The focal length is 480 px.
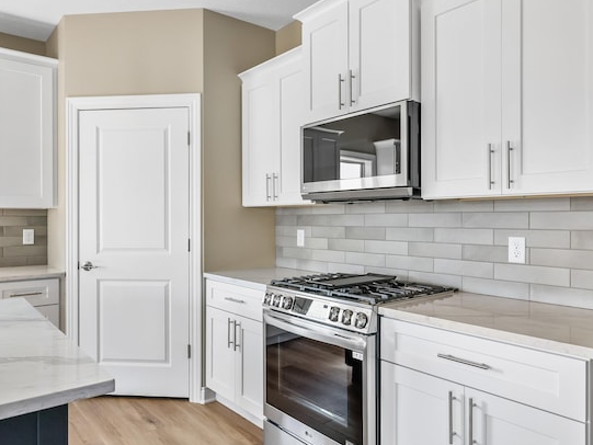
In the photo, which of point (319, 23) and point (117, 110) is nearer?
point (319, 23)

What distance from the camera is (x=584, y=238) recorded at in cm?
201

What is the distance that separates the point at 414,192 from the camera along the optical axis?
2238mm

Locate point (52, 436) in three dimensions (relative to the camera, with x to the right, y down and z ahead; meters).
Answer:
(-0.61, 0.53, 1.19)

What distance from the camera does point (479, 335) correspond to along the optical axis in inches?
66.8

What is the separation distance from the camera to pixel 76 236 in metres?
3.38

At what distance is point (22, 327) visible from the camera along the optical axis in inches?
65.5

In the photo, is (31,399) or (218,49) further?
(218,49)

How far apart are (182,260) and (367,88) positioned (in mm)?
1775

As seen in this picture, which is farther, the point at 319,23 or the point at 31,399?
the point at 319,23

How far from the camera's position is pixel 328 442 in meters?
2.23

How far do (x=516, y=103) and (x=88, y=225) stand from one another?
2.81 metres

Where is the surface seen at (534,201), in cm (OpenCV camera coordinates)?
(106, -10, 216)

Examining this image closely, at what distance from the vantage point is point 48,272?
3404mm

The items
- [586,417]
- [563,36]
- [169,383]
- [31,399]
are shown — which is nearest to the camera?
[31,399]

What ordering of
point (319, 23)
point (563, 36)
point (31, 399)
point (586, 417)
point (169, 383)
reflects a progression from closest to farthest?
1. point (31, 399)
2. point (586, 417)
3. point (563, 36)
4. point (319, 23)
5. point (169, 383)

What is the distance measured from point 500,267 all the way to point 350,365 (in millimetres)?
853

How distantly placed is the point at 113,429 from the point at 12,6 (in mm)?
2922

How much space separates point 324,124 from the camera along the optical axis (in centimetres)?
260

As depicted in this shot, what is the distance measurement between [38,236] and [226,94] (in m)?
1.94

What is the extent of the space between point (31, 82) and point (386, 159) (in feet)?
8.98

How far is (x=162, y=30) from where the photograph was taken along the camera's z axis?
341 cm

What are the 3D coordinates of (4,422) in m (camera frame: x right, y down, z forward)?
(-0.71, 0.48, 1.15)
